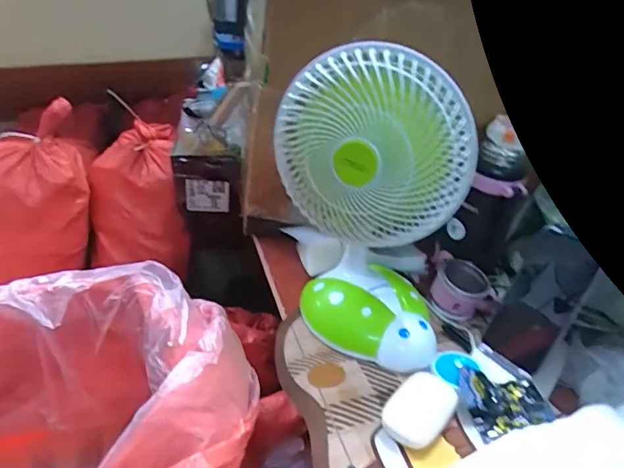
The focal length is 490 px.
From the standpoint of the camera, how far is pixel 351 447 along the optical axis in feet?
1.58

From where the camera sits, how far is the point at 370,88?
471 mm

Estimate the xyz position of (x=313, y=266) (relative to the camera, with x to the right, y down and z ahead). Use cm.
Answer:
(0.2, 4.6, 68.8)

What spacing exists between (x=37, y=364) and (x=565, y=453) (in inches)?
21.45

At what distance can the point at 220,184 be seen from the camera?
81.7 centimetres

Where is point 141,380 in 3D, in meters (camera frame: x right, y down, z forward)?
(-0.204, 0.176, 0.585)

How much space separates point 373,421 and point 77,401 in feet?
1.14

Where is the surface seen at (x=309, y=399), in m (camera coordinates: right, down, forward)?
(-0.003, 0.185, 0.542)

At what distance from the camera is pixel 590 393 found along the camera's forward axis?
53.0cm

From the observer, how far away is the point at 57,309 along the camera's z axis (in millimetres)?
493

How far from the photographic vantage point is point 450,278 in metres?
0.69

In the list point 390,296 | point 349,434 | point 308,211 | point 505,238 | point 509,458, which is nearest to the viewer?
point 509,458

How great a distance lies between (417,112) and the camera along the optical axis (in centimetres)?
45.1

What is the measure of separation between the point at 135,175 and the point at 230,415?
62.9 centimetres

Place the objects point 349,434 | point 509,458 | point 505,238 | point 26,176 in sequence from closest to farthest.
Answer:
point 509,458, point 349,434, point 505,238, point 26,176

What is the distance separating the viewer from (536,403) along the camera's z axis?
0.53 metres

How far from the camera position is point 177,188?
0.86m

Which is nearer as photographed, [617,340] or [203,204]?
[617,340]

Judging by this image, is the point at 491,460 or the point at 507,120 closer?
the point at 491,460

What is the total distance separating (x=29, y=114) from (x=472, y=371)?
1132 millimetres

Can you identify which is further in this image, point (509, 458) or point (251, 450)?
point (251, 450)

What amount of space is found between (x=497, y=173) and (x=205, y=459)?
0.49 metres

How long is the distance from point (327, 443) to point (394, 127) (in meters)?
0.32
